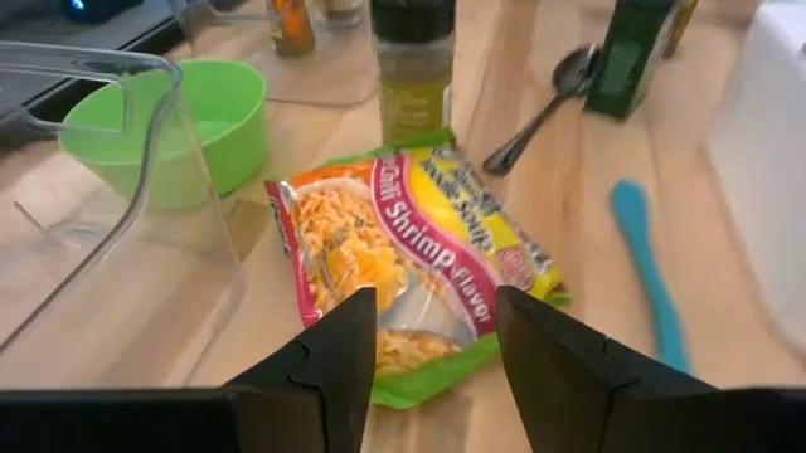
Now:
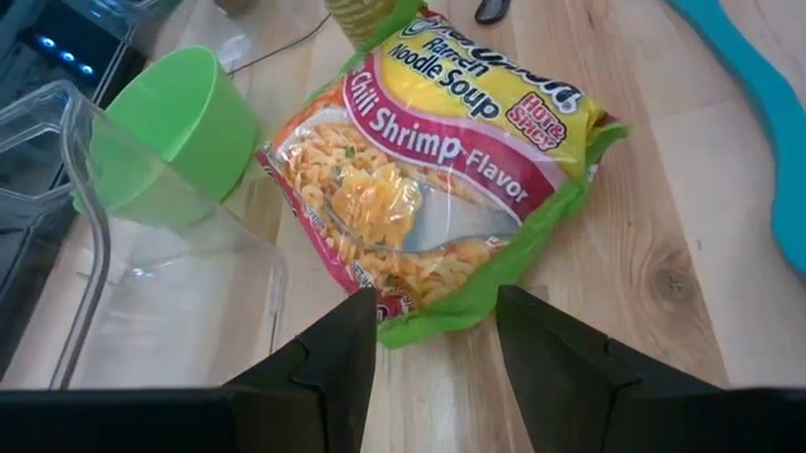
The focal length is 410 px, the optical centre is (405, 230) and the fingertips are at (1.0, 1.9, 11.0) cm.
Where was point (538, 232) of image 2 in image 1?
[485, 351]
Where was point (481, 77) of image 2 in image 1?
[488, 217]
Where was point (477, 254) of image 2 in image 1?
[434, 349]
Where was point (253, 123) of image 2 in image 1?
[264, 152]
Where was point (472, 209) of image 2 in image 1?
[444, 312]
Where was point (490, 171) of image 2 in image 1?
[468, 290]
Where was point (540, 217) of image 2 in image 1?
[491, 340]
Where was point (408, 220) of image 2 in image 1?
[389, 300]
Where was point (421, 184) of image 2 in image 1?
[411, 275]
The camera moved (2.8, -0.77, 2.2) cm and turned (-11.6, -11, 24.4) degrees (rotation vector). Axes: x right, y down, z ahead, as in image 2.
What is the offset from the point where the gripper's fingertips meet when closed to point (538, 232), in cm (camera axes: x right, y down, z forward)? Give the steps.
Same point in image 1: (485, 351)
Lens distortion: small
Corrected for the turn = (485, 351) rotated by (11.6, 11, -24.4) degrees = (593, 210)
Parallax in x = 593 - 538 = 55 px
Pixels from centre = 593 - 405 = 188 px
Depth = (focal length * move right - pixels from centre * move ahead) / parallax = (410 * 2.8 - 188 * 2.2) / 55 = (1148 - 413.6) / 55 = 734.4 / 55 = 13.4 cm
Right of the camera = (x - centre x) * depth / focal length = (538 - 405) * 13.4 / 410 = 4.3 cm
Down from the camera = (y - centre y) * depth / focal length = (232 - 230) * 13.4 / 410 = 0.1 cm
Offset = (right, down, depth) - fingertips = (4.3, 0.1, 13.4) - (1.0, 1.9, 11.0) = (3.3, -1.8, 2.4) cm
Between the fingers? no
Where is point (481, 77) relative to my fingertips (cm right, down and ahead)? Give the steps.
Same point in image 1: (488, 217)
Lens distortion: small
Corrected for the turn = (488, 217) rotated by (11.6, 11, -24.4) degrees = (544, 77)
Parallax in x = 544 - 481 = 63 px
Pixels from centre = 544 - 405 = 139 px
Depth = (focal length * move right - pixels from centre * move ahead) / parallax = (410 * 2.8 - 139 * 2.2) / 63 = (1148 - 305.8) / 63 = 842.2 / 63 = 13.4 cm
Right of the camera = (x - centre x) * depth / focal length = (481 - 405) * 13.4 / 410 = 2.5 cm
Down from the camera = (y - centre y) * depth / focal length = (77 - 230) * 13.4 / 410 = -5.0 cm
Offset = (right, down, depth) - fingertips = (2.5, -5.0, 13.4) - (1.0, 1.9, 11.0) = (1.5, -6.9, 2.4) cm
Between the fingers? no
